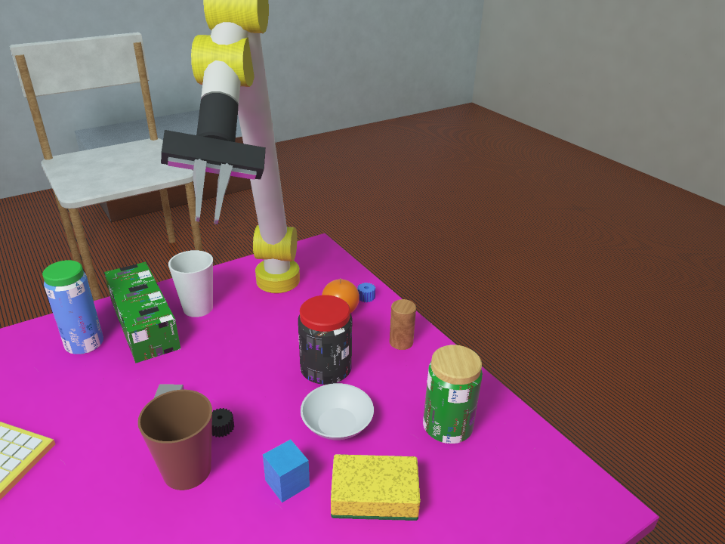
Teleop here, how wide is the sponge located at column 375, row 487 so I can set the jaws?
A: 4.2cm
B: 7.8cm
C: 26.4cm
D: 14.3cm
B: 7.8cm
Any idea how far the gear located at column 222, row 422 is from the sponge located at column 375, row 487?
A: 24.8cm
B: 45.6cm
A: 24.8cm
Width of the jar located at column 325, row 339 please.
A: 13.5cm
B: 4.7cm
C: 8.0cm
C: 8.0cm
